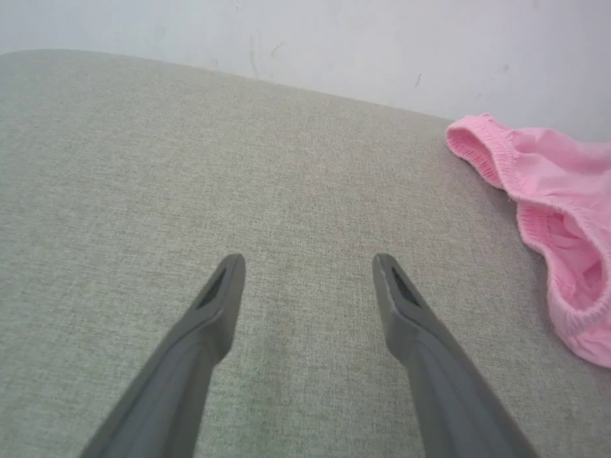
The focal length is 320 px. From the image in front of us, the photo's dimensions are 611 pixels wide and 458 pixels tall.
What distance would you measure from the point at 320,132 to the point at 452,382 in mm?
249

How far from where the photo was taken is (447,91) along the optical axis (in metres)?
0.534

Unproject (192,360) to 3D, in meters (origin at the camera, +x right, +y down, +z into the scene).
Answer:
(-0.025, 0.029, 0.070)

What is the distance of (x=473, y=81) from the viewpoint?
51.8cm

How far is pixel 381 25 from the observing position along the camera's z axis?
48.1 centimetres

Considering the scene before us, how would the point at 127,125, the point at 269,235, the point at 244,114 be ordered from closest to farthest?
the point at 269,235
the point at 127,125
the point at 244,114

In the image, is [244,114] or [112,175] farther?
[244,114]

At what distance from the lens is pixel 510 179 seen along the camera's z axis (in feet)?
0.706

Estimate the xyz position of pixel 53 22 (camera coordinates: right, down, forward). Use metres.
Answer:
(-0.407, -0.335, 0.527)

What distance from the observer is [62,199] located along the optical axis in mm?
186

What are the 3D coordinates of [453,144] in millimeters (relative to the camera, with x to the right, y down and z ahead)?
(133, -76, 286)

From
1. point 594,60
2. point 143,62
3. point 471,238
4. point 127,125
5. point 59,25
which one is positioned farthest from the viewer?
point 59,25

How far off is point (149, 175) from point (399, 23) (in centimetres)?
45.0

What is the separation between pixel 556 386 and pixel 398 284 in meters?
0.124

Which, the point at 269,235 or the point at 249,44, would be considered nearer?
the point at 269,235

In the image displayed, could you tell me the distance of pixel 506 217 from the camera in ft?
0.736

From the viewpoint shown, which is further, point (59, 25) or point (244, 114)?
point (59, 25)

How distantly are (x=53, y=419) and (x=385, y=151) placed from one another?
0.862 ft

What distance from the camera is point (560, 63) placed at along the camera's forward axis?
1.580 ft

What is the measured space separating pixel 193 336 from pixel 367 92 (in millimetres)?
556

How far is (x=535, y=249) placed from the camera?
7.59 inches

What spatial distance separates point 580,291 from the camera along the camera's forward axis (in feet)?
0.540

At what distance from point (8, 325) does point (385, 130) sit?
300 millimetres
